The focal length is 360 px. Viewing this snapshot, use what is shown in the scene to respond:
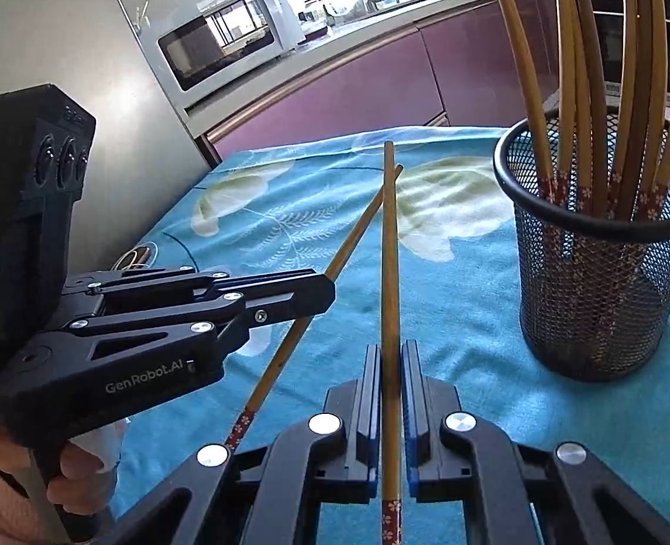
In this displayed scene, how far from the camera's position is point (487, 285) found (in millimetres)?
199

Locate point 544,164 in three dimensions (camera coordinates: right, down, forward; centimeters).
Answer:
(8.5, -4.5, 12.5)

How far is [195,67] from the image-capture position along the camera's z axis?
0.769 m

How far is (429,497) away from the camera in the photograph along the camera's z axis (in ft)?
0.219

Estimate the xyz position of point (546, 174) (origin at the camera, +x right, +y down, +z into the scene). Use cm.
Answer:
(8.6, -4.1, 12.5)

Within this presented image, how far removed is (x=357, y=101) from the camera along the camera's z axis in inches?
34.18

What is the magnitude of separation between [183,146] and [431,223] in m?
0.499

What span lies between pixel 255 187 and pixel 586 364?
404 millimetres

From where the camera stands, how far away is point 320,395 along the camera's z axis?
19.7 cm

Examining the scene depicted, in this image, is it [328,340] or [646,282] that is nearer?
[646,282]

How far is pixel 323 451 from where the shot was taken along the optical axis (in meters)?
0.075

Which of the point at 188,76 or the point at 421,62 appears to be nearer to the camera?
the point at 188,76

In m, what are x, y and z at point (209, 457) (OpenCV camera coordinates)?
(-0.030, 0.041, 0.070)

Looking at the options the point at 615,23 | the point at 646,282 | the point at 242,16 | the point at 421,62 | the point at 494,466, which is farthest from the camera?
the point at 615,23

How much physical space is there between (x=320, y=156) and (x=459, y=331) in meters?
0.298

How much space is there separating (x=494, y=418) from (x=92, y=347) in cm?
16.4

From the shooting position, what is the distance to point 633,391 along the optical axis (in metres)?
0.115

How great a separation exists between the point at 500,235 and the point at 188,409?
0.813 ft

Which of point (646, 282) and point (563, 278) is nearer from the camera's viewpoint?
point (646, 282)

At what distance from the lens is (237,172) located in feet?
1.676

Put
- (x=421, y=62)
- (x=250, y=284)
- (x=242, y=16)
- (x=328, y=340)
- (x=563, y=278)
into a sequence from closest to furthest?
1. (x=563, y=278)
2. (x=250, y=284)
3. (x=328, y=340)
4. (x=242, y=16)
5. (x=421, y=62)

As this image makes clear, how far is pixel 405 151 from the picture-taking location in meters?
0.336

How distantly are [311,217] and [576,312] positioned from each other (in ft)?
0.834
